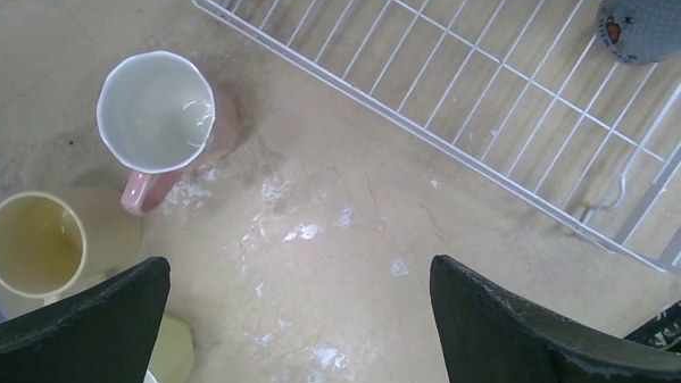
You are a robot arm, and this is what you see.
1. If a robot misplaced the cream-yellow cup near (52, 240) onto the pink cup near (164, 122)'s location, which direction in the image fixes it, right or left?
left
2. In a per-half count of items, which half's total, right or left, does the pink cup near (164, 122) not add to?
right
3. Moving the cream-yellow cup near (52, 240) the greatest distance sideways to touch a side border, which border, right or left, would it touch?
right
